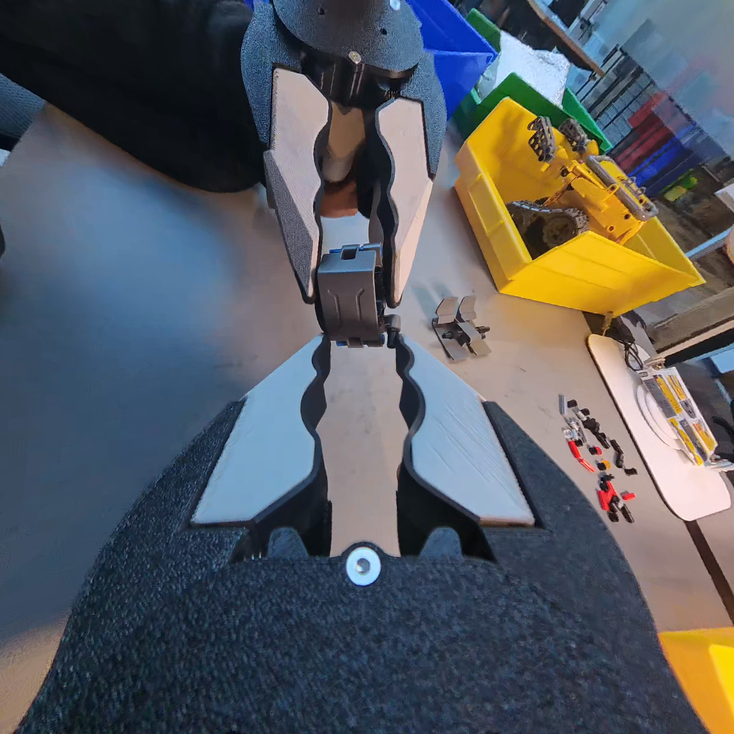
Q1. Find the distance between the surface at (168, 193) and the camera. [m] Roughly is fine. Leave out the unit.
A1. 0.22

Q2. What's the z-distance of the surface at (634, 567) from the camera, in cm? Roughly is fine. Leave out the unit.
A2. 26

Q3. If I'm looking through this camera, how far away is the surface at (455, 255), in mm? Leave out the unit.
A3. 355

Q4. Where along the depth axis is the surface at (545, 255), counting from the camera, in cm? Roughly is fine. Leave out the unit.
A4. 30

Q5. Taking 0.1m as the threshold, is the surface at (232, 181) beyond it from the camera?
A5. yes

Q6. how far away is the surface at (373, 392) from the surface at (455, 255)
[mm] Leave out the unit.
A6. 221

